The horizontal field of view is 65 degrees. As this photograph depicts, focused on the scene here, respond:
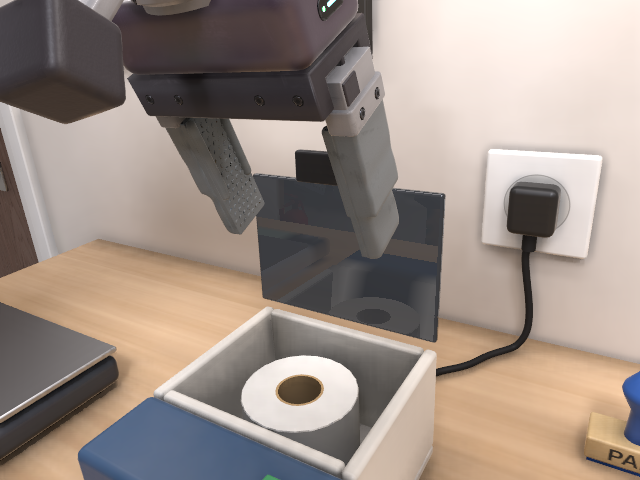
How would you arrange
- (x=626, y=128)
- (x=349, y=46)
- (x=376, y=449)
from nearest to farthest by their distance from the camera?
1. (x=349, y=46)
2. (x=376, y=449)
3. (x=626, y=128)

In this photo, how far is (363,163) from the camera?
0.207m

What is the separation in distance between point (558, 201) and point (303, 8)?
0.955ft

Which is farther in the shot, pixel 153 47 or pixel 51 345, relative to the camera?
pixel 51 345

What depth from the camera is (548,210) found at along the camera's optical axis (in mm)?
384

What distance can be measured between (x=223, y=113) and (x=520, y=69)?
279 millimetres

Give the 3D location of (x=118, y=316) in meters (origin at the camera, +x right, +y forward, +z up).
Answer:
(-0.215, 0.540, -0.082)

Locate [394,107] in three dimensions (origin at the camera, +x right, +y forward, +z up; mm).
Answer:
(67, 454, 119)

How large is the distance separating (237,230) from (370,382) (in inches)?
5.37

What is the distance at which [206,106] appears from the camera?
21.0 cm

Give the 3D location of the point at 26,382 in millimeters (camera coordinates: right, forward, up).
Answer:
(-219, 377, -106)

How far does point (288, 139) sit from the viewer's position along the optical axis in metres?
0.525

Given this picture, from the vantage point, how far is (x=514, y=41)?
1.268 feet

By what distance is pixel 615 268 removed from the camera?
1.330ft

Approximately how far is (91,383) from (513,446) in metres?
0.320

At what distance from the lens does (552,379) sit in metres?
0.408

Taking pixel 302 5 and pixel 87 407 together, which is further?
pixel 87 407

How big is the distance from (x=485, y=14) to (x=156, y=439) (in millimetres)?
371

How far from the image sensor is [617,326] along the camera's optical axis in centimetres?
42.0

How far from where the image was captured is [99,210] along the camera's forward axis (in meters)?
0.741

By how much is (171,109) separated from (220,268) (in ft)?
1.423

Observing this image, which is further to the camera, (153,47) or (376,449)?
(376,449)

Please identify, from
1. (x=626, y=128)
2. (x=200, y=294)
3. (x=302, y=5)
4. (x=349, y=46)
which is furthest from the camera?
(x=200, y=294)
